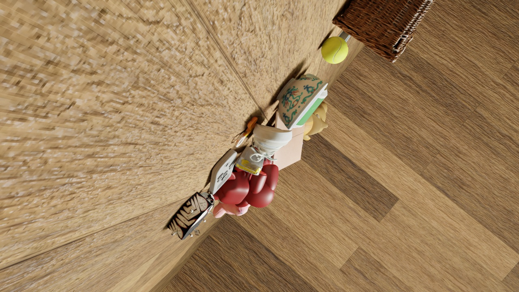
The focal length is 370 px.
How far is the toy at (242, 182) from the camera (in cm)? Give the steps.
Edges: (213, 194), (274, 194)
Real size ≈ 17.4 cm
Apparent size = 274 - 213 = 61 px
Depth = focal length · real size / apparent size = 370 · 17.4 / 61 = 105.5 cm
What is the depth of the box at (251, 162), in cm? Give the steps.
Edges: (239, 155), (262, 167)
Real size ≈ 6.7 cm
Apparent size = √((262 - 239)² + (167 - 155)²) = 26 px
Depth = focal length · real size / apparent size = 370 · 6.7 / 26 = 95.3 cm
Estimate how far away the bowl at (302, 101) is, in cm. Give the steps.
Edges: (319, 78), (283, 123)
Real size ≈ 14.0 cm
Apparent size = √((319 - 283)² + (123 - 78)²) = 58 px
Depth = focal length · real size / apparent size = 370 · 14.0 / 58 = 89.3 cm
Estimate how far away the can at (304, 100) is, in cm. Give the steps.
Edges: (318, 77), (283, 122)
Real size ≈ 15.8 cm
Apparent size = √((318 - 283)² + (122 - 77)²) = 57 px
Depth = focal length · real size / apparent size = 370 · 15.8 / 57 = 102.6 cm
